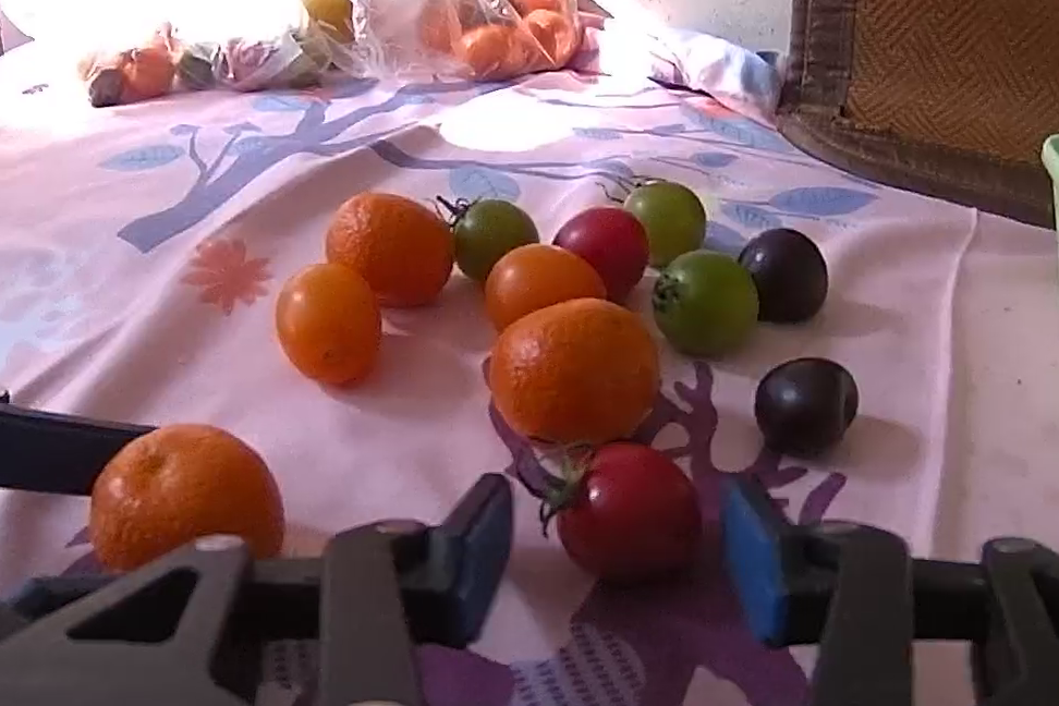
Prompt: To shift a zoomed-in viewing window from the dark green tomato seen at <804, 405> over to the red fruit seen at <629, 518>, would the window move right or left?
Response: left

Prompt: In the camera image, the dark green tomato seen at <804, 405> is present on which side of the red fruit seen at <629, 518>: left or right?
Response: right

